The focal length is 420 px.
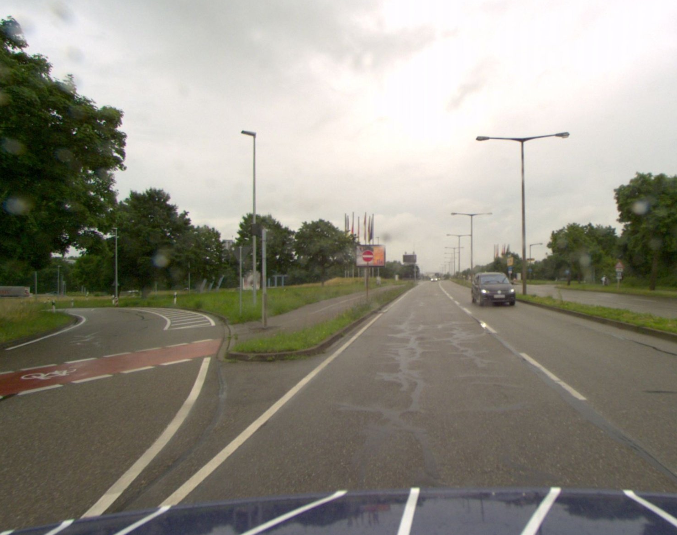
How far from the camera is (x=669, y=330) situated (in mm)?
8447

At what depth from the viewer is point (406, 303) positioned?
25.7 m

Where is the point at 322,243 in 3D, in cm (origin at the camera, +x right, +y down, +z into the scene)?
(-203, -412, 7428)

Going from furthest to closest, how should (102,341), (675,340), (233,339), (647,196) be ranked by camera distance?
(647,196) > (102,341) > (233,339) > (675,340)

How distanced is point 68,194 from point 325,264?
63240mm

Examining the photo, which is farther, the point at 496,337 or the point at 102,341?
the point at 102,341

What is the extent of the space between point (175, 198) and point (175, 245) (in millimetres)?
7339

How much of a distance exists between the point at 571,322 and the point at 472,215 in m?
45.2

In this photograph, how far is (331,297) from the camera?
29587 mm

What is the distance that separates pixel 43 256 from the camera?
31316 millimetres

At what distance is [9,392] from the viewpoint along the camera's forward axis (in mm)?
8293

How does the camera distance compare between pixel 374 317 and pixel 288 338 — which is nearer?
pixel 288 338

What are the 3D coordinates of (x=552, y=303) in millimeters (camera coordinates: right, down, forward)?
(9844, 1626, 17486)

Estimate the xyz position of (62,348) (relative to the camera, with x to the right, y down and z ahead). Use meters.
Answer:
(-7.89, 2.43, 14.00)

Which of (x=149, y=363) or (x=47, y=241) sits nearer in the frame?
(x=149, y=363)

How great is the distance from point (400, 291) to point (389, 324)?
928 inches

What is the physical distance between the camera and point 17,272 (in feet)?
113

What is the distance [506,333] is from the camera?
10.9 m

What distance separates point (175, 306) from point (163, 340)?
2200 centimetres

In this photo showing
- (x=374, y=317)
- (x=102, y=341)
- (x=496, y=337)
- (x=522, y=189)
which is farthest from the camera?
(x=522, y=189)

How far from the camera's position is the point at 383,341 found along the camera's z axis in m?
10.7

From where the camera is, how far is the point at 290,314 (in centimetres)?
1971

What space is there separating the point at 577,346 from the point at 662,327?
2.78 metres
